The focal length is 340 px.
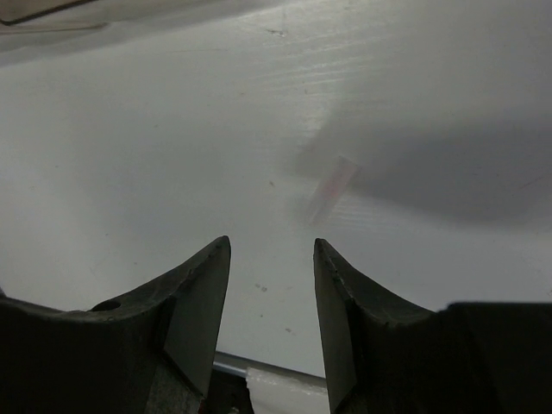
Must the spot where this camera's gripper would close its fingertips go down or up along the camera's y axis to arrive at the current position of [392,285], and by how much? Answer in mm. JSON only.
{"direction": "down", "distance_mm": 28}

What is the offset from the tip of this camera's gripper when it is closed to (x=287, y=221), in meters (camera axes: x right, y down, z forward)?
(0.008, -0.009, 0.051)

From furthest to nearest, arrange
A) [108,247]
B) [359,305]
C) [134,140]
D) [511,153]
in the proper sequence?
[108,247] > [134,140] > [511,153] > [359,305]

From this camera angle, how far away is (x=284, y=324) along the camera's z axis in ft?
0.81

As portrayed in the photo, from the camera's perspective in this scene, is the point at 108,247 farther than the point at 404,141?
Yes

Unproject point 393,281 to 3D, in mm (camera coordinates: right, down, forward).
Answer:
(63, 43, 192)

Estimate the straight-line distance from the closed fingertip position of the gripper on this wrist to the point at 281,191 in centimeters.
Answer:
5.0

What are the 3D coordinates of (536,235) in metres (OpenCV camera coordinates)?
(0.114, 0.013, 0.150)

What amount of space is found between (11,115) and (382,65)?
26.7 cm

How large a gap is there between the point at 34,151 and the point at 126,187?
90 millimetres

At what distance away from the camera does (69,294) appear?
0.36 metres

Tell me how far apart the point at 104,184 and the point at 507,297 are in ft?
0.87

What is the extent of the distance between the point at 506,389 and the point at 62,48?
25.5 cm

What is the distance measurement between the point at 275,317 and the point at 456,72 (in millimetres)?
191

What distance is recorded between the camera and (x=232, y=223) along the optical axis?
218 mm

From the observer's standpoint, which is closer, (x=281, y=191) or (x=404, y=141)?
(x=404, y=141)

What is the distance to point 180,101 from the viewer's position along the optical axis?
18.8 centimetres

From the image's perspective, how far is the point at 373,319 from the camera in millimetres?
61

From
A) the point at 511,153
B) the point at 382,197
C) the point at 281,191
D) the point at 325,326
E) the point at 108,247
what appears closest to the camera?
the point at 325,326

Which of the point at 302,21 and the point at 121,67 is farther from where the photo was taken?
the point at 121,67

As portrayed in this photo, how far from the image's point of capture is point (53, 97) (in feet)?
0.74

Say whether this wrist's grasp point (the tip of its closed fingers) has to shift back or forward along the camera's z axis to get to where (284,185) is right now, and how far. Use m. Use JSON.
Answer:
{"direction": "forward", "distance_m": 0.040}

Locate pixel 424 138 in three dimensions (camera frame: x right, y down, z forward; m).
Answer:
(0.063, -0.030, 0.149)

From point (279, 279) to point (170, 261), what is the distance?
0.09 m

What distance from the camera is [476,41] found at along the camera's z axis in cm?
12.6

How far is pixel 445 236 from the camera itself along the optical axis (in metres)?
0.17

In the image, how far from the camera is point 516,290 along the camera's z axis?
16.6 cm
